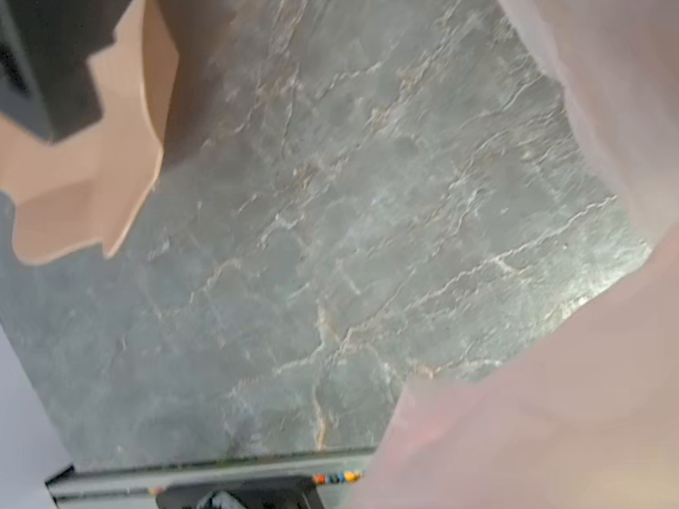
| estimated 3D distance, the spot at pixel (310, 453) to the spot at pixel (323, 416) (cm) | 3.7 |
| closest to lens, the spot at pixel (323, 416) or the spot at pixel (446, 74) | spot at pixel (446, 74) |
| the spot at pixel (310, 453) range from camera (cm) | 43.1 |
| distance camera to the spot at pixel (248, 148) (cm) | 37.2 |
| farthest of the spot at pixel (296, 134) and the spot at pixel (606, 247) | spot at pixel (296, 134) |
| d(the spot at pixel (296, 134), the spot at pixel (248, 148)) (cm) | 4.1 |
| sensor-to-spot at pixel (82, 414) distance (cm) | 64.8 |
